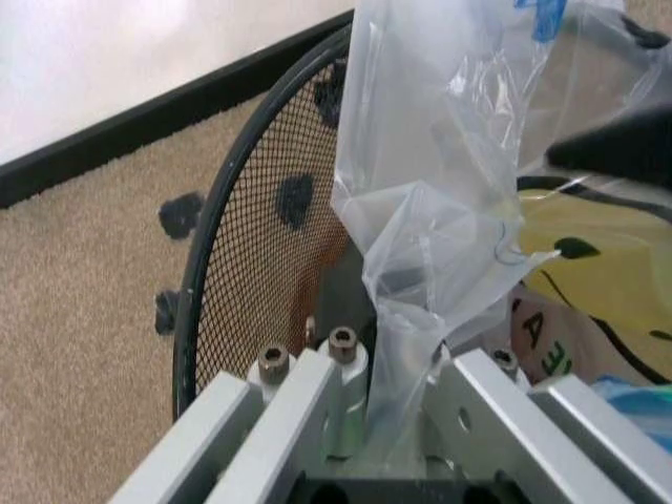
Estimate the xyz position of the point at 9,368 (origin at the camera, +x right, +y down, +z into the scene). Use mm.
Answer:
(-399, 102, 410)

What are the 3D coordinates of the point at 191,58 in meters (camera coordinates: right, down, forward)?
(-0.180, -0.185, 0.420)

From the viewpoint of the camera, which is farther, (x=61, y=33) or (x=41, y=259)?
(x=41, y=259)

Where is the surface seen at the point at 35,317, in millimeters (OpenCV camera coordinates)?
(-382, 58, 425)

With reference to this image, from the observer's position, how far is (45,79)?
14.81 inches

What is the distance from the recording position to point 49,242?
17.87 inches

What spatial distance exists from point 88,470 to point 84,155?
0.995 feet

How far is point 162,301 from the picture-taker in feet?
1.367

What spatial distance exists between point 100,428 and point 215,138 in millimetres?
303

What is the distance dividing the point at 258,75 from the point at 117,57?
0.167 meters

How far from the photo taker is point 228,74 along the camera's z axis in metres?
0.448

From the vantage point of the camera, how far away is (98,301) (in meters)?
0.424

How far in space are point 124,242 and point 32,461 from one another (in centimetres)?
20.8

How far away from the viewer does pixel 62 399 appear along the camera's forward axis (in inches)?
15.47

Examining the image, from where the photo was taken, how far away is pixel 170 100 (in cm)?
44.7

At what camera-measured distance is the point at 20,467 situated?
376 millimetres

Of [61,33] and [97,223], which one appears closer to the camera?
[61,33]

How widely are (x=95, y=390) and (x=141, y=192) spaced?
19.6 centimetres

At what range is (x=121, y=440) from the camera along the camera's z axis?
375 mm

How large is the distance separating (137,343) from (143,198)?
5.90 inches
